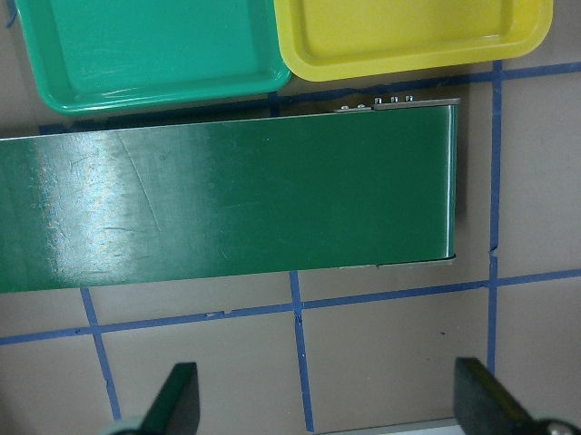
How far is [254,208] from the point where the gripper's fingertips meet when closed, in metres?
0.255

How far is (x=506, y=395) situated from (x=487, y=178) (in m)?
0.399

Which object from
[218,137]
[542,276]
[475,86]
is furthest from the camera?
[542,276]

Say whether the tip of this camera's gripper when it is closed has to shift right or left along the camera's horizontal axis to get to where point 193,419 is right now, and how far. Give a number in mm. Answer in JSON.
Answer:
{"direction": "left", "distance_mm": 44}

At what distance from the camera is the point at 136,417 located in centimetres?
54.7

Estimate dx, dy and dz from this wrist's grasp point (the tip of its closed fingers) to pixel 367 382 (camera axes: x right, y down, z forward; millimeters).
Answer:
(84, 155, 381)

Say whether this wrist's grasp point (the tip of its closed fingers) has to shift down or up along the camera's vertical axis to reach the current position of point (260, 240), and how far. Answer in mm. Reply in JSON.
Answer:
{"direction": "up", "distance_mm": 35}

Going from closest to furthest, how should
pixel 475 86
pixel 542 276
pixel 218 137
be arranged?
pixel 218 137 → pixel 475 86 → pixel 542 276

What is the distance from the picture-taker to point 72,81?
0.431m

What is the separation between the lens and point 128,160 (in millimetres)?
388

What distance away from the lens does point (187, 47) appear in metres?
0.426

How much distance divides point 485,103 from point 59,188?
437 mm

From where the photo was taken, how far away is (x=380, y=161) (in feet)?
1.288

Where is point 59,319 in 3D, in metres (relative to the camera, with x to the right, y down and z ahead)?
(-0.279, 0.123, 0.505)

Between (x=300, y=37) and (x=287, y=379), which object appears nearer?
(x=300, y=37)

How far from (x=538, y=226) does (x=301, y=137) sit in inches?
12.12

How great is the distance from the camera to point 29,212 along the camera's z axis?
0.398m

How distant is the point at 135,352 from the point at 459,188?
432 mm

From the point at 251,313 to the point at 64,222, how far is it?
22.7cm

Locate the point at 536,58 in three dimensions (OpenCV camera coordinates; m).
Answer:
(0.255, -0.167, 0.439)

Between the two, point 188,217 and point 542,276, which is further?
point 542,276

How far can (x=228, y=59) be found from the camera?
43.0 cm

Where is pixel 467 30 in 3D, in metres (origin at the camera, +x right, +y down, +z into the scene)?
(0.177, -0.190, 0.427)

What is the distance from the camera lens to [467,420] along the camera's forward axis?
0.439 feet

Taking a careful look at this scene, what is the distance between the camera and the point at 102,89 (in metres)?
0.435

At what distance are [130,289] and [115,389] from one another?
5.62 inches

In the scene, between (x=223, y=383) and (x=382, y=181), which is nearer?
(x=382, y=181)
